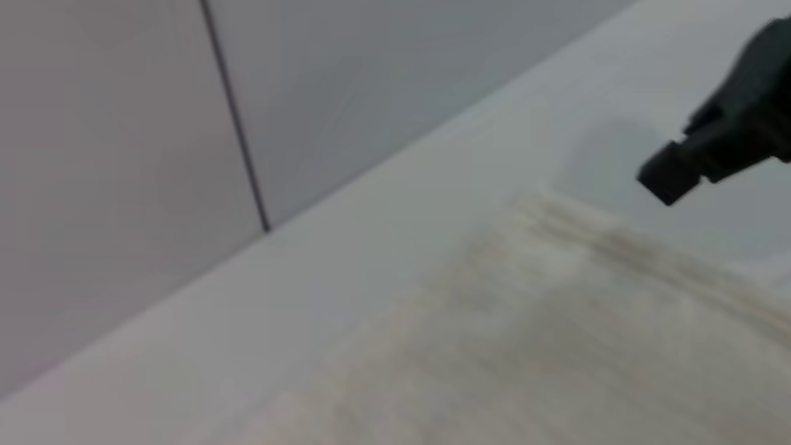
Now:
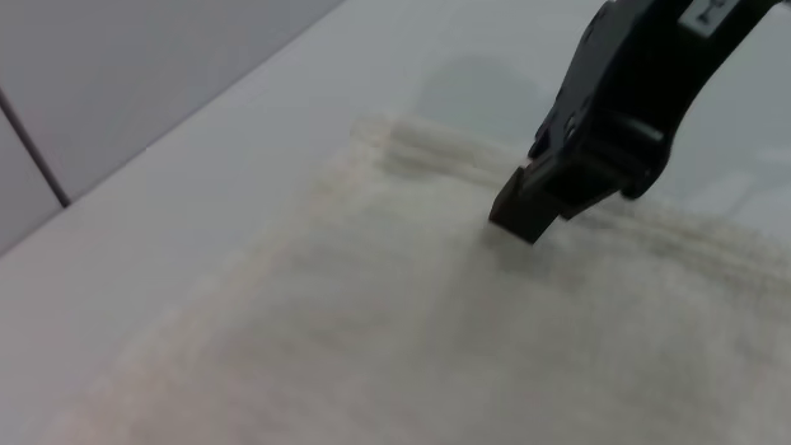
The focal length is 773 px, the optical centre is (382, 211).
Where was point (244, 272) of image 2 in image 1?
[419, 303]
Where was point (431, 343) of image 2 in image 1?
[576, 381]
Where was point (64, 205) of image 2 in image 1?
[265, 229]
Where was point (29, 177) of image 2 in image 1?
[250, 204]
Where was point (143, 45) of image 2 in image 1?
[348, 109]
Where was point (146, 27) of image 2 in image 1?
[354, 96]
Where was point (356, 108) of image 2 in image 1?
[510, 180]
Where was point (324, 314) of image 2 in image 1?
[487, 346]
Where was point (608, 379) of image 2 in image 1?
[724, 429]
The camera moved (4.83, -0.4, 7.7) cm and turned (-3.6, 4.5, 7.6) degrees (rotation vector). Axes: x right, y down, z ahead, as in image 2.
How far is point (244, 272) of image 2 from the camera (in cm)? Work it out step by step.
Match in image 1: (419, 303)
Lens distortion: small
With the camera's turn undone = (419, 303) rotated by (3.6, -4.5, -7.6) degrees = (367, 252)
Parallax in x = 367 - 244 = 123 px
Pixels from centre = 367 - 382 = -15 px
Depth = (focal length · move right - pixels from centre · move ahead) / parallax = (773 · 4.83 - (-15) · 7.7) / 123 = (3733.59 - (-115.5)) / 123 = 3849.09 / 123 = 31.3 cm
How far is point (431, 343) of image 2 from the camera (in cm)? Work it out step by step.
Match in image 1: (576, 381)
Lens distortion: small
With the camera's turn undone = (576, 381) rotated by (3.6, -4.5, -7.6) degrees = (528, 306)
Parallax in x = 528 - 431 = 97 px
Pixels from centre = 528 - 382 = 146 px
Depth = (focal length · move right - pixels from centre · move ahead) / parallax = (773 · 4.83 - 146 · 7.7) / 97 = (3733.59 - 1124.2) / 97 = 2609.39 / 97 = 26.9 cm
